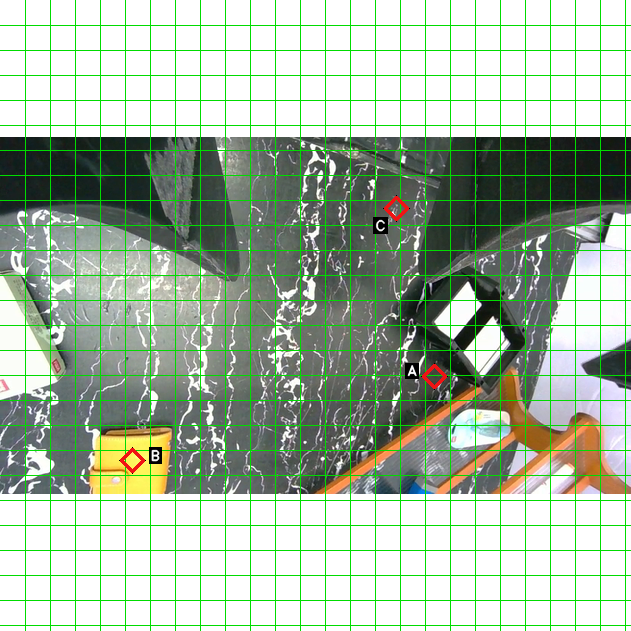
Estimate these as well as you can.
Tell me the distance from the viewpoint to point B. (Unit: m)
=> The photo places point B at a depth of 0.375 metres.
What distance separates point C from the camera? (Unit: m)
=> In camera coordinates, point C has a depth of 0.466 metres.
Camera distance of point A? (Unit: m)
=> Looking through the camera, point A is about 0.570 metres away.
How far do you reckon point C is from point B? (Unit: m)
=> In the real scene, point C and point B are separated by 0.473 metres, point to point.
